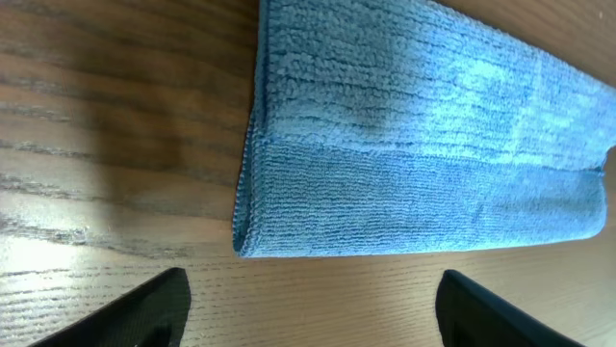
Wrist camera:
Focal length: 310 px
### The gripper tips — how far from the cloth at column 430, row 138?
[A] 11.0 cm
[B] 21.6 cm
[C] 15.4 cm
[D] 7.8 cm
A

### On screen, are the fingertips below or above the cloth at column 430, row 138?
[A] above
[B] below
B

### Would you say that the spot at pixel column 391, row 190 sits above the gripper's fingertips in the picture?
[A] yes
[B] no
A

